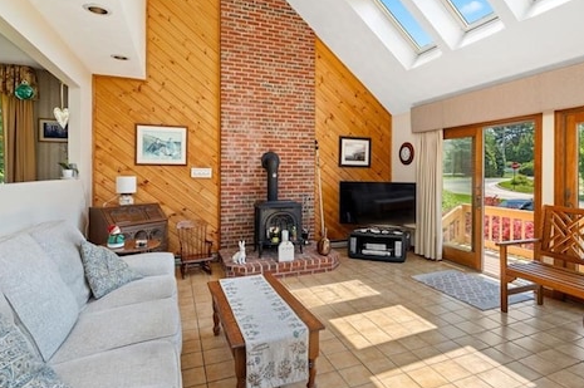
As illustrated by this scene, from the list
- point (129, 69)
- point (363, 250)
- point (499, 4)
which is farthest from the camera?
point (363, 250)

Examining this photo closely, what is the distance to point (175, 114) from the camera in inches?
191

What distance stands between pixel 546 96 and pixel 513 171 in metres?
1.00

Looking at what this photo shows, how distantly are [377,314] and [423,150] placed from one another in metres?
2.80

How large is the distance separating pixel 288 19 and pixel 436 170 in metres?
3.19

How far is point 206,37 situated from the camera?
489 centimetres

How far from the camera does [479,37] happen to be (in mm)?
3489

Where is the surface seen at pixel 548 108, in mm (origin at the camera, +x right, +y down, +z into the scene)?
(2603, -867, 3264)

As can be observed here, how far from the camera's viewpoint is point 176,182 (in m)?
4.90

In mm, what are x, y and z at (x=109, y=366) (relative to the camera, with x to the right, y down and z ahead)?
(-810, 770, 1681)

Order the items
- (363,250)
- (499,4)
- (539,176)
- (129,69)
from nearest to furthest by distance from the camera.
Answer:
(499,4), (539,176), (129,69), (363,250)

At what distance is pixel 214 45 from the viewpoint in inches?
194

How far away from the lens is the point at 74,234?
280 centimetres

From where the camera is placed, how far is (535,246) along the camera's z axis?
342 cm

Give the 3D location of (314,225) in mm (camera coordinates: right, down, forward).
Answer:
(382, 488, 5521)

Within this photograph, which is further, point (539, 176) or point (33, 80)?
point (33, 80)

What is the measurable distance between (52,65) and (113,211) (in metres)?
1.57

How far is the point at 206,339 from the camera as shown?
283 centimetres

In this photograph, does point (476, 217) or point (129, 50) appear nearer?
point (129, 50)

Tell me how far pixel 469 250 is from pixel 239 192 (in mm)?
3300

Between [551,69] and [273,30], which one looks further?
[273,30]

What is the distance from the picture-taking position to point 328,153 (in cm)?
560

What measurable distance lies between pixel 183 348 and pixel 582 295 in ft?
9.94
